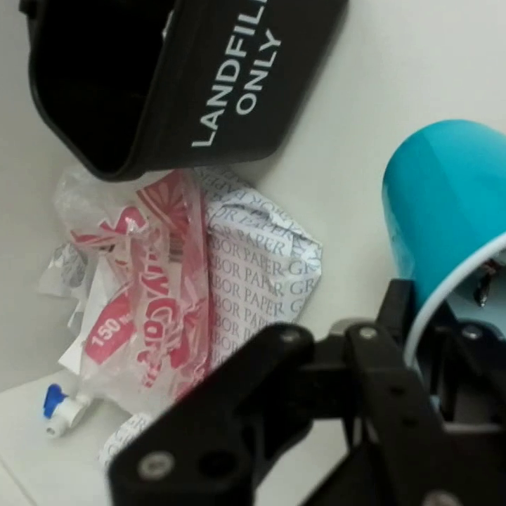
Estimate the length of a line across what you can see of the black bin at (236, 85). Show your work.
True span ≈ 20.6 cm
Edge pixels: (31, 91), (307, 91)
Span in the image = 307 − 31 = 276 px
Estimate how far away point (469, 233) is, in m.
0.14
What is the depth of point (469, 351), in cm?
11.7
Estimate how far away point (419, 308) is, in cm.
14.5
